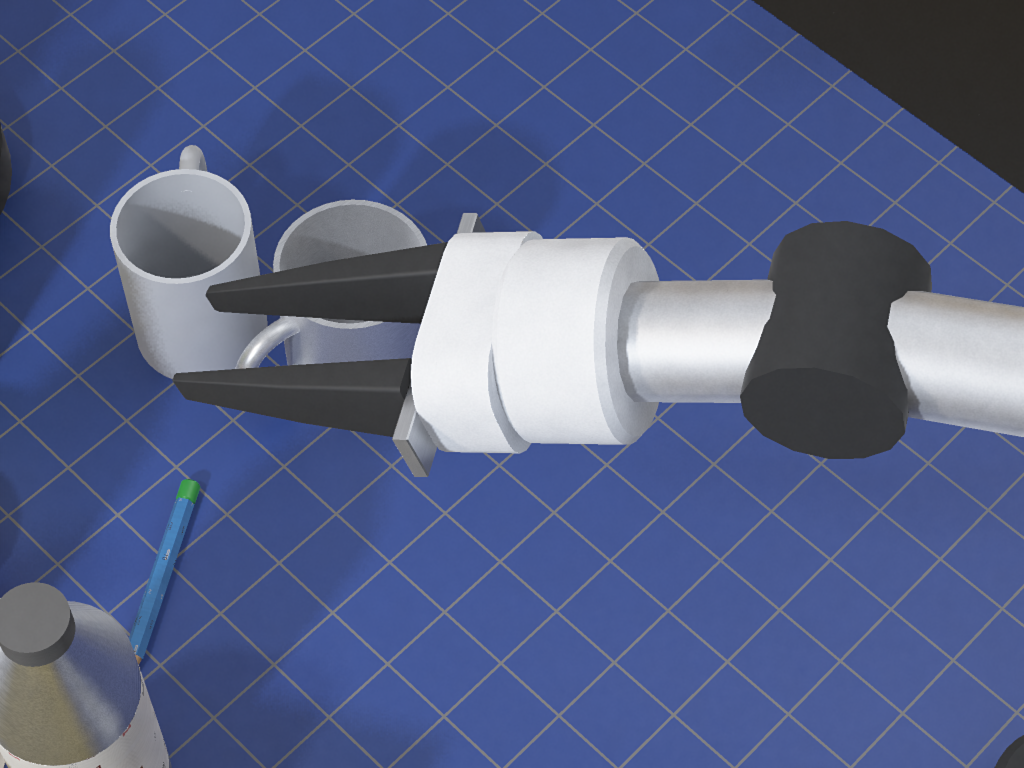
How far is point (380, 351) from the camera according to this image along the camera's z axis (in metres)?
1.05

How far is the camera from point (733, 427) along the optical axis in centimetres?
109.1

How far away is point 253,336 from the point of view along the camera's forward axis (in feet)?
3.59

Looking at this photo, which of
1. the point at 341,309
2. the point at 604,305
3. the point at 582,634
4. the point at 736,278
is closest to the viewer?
the point at 604,305

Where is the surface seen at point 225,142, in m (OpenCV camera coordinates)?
(-0.156, -0.131, 1.182)

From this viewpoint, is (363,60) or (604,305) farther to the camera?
(363,60)

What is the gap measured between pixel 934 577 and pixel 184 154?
0.42 metres

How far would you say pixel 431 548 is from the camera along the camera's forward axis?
1.05m

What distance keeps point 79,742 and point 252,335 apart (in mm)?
283

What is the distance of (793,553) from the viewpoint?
1054 mm

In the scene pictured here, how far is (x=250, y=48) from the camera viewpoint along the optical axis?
1.22 metres

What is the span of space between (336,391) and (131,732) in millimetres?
222

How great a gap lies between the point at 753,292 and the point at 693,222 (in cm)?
44.4

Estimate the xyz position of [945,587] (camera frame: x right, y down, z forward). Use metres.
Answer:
(0.209, 0.098, 1.045)

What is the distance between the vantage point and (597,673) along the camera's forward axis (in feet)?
3.35

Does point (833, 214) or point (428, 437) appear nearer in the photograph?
point (428, 437)

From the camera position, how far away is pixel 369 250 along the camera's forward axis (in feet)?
3.60
